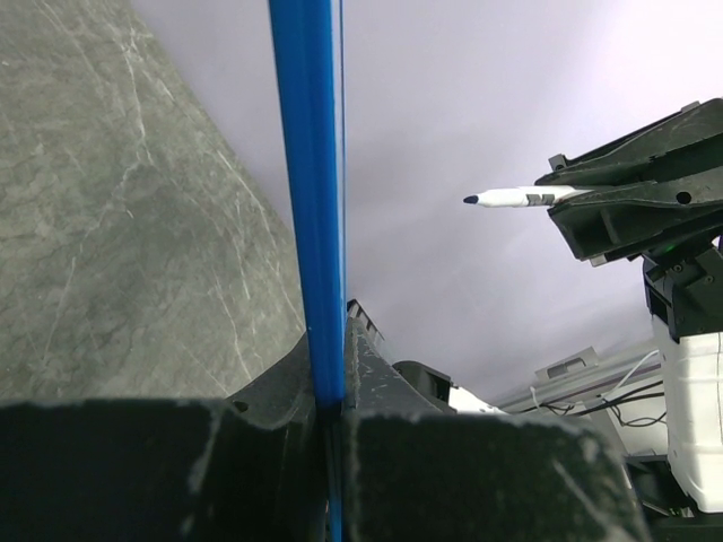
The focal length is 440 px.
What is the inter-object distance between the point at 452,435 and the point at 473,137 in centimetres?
63.6

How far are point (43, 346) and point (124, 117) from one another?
282mm

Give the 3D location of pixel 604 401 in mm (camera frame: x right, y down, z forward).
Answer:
(385, 200, 688)

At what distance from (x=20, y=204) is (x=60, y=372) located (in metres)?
0.131

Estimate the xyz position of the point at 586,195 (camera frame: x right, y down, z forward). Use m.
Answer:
(0.115, -0.039, 0.222)

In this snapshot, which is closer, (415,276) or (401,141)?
(401,141)

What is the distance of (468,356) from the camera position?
0.776m

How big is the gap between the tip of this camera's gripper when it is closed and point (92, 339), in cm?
26.0

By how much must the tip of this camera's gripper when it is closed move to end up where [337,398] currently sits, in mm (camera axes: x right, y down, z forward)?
(2, 6, -66)

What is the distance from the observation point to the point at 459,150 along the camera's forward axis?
626mm

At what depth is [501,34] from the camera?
0.563m

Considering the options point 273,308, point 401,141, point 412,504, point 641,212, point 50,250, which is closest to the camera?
point 412,504

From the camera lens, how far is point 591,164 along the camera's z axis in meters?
0.231

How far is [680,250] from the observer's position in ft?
1.106

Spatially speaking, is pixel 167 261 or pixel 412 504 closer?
pixel 412 504

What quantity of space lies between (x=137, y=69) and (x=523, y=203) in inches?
20.47

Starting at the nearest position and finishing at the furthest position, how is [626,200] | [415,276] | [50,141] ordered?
[626,200], [50,141], [415,276]

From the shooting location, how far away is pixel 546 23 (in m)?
0.548

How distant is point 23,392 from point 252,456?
0.303 meters

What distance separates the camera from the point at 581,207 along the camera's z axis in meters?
0.224

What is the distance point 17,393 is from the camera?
266 millimetres

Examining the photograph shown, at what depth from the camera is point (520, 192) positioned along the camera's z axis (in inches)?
8.11

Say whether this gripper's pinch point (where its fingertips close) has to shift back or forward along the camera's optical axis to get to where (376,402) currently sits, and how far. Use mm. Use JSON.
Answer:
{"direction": "back", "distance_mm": 70}

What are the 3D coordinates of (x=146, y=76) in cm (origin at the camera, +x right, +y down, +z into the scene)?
(-26.4, -24.4, 54.0)

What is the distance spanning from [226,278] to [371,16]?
39.1 cm

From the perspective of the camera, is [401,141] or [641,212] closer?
[641,212]

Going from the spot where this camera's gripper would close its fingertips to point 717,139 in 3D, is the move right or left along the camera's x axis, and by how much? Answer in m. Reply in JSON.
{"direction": "right", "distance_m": 0.205}
